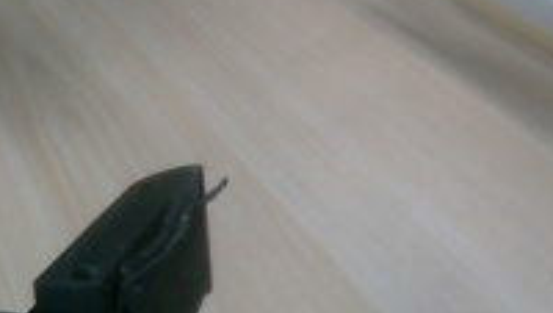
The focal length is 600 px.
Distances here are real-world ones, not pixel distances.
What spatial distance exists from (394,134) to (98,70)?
14.5cm

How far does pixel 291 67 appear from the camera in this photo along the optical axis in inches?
10.10

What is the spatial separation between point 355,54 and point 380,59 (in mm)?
12

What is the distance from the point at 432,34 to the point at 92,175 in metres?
0.150

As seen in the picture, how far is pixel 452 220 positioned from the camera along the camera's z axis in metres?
0.193

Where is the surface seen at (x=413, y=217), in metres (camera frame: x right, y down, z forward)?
(0.046, 0.020, 0.198)

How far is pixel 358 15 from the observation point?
10.59 inches

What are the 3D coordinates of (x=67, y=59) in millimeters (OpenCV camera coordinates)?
(-98, -46, 301)

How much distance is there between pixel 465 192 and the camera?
0.198m

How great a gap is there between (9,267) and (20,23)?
152mm

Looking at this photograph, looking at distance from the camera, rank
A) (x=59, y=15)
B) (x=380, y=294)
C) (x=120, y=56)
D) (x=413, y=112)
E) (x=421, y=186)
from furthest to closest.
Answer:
1. (x=59, y=15)
2. (x=120, y=56)
3. (x=413, y=112)
4. (x=421, y=186)
5. (x=380, y=294)

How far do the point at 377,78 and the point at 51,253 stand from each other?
13.9 centimetres

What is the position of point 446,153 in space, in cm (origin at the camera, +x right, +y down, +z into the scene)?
(6.1, -0.1, 21.0)

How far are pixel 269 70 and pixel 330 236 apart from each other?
88mm

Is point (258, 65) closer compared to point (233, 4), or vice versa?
point (258, 65)

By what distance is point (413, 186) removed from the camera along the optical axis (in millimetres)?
205

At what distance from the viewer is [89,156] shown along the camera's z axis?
25.5cm

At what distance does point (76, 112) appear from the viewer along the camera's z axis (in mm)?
275

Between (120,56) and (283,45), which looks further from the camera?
(120,56)

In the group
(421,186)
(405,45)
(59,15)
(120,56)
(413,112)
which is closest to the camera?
(421,186)

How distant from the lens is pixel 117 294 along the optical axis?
0.070 meters

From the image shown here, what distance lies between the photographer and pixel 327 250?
0.198m

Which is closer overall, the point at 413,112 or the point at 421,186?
the point at 421,186
